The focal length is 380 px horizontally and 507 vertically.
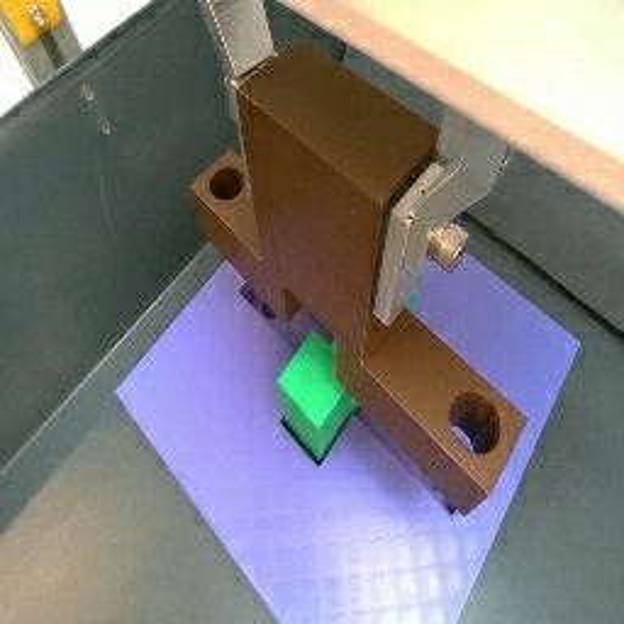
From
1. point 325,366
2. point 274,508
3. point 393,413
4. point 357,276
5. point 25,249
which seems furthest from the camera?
point 25,249

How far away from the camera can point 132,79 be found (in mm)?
274

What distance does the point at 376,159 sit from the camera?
0.355ft

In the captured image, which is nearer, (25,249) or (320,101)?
(320,101)

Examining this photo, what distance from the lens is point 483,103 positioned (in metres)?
0.067

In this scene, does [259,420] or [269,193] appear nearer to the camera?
[269,193]

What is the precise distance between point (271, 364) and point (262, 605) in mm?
123

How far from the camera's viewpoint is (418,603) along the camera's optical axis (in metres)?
0.209

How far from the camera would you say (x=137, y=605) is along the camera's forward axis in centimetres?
25.8

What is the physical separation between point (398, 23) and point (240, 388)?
211 millimetres

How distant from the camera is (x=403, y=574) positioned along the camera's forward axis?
21.5 cm

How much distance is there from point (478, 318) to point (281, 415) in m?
0.149

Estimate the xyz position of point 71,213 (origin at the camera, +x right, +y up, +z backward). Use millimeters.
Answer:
(-169, 54, -273)

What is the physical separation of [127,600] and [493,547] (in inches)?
10.09

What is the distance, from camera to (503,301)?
275 millimetres

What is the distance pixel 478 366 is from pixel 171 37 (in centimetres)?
28.5

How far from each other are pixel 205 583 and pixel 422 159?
0.254 metres

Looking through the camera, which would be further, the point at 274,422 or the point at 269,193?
the point at 274,422

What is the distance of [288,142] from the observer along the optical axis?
11.9 centimetres

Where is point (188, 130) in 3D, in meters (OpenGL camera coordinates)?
(-0.098, 0.114, -0.318)

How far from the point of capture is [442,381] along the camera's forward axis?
15.7cm

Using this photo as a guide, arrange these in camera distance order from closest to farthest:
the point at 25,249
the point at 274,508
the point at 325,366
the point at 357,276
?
the point at 357,276 < the point at 325,366 < the point at 274,508 < the point at 25,249

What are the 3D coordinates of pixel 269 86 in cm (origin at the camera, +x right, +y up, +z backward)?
(-1.2, 5.6, -12.5)
